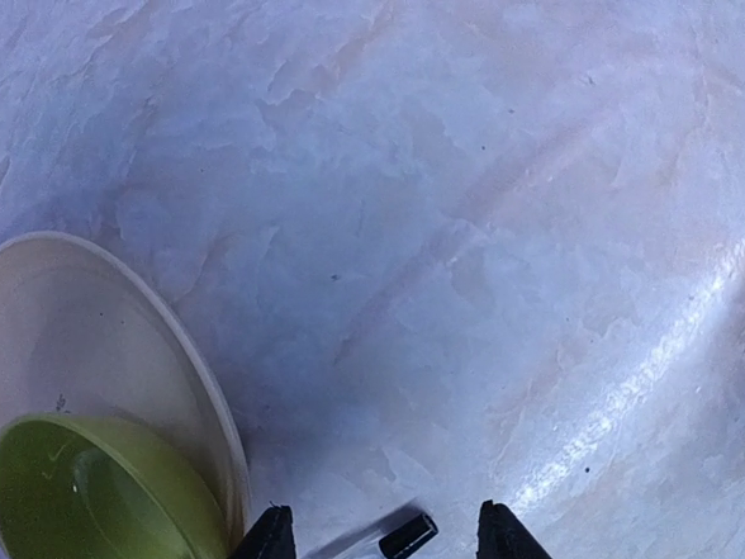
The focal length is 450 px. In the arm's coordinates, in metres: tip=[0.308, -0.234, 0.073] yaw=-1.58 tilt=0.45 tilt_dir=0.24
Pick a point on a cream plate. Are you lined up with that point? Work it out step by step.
Cream plate: at (113, 342)
Spot straight below the gripper: (406, 438)
Error right in the picture ≈ -0.125 m
Error up in the picture ≈ 0.036 m
Picture right, in the arm's axes = (cos(yaw), sin(yaw)) = (cos(-1.58), sin(-1.58)) = (-0.009, -1.000)
Picture up, in the arm's axes = (-sin(yaw), cos(yaw)) = (1.000, -0.009)
Move = error right × picture right + error up × picture up = -0.125 × (-0.009, -1.000) + 0.036 × (1.000, -0.009) = (0.037, 0.125) m
Goal = tip + move = (0.308, -0.234) + (0.037, 0.125) = (0.345, -0.109) m
Length of the move = √(0.037² + 0.125²) = 0.130 m
Lined up (within 0.02 m)? 0.130 ≥ 0.02, so no
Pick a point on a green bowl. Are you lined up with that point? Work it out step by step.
Green bowl: at (88, 507)
Spot straight below the gripper: (406, 438)
Error right in the picture ≈ -0.145 m
Error up in the picture ≈ -0.040 m
Picture right, in the arm's axes = (cos(yaw), sin(yaw)) = (cos(-1.58), sin(-1.58)) = (-0.009, -1.000)
Picture up, in the arm's axes = (-sin(yaw), cos(yaw)) = (1.000, -0.009)
Move = error right × picture right + error up × picture up = -0.145 × (-0.009, -1.000) + (-0.040) × (1.000, -0.009) = (-0.039, 0.145) m
Goal = tip + move = (0.308, -0.234) + (-0.039, 0.145) = (0.269, -0.089) m
Length of the move = √((-0.039)² + 0.145²) = 0.150 m
Lined up (within 0.02 m)? 0.150 ≥ 0.02, so no
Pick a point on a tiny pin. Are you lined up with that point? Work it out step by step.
Tiny pin: at (408, 539)
Spot straight below the gripper: (406, 438)
Error right in the picture ≈ 0.000 m
Error up in the picture ≈ -0.039 m
Picture right, in the arm's axes = (cos(yaw), sin(yaw)) = (cos(-1.58), sin(-1.58)) = (-0.009, -1.000)
Picture up, in the arm's axes = (-sin(yaw), cos(yaw)) = (1.000, -0.009)
Move = error right × picture right + error up × picture up = 0.000 × (-0.009, -1.000) + (-0.039) × (1.000, -0.009) = (-0.039, 0.000) m
Goal = tip + move = (0.308, -0.234) + (-0.039, 0.000) = (0.269, -0.234) m
Length of the move = √((-0.039)² + 0.000²) = 0.039 m
Lined up (within 0.02 m)? 0.039 ≥ 0.02, so no
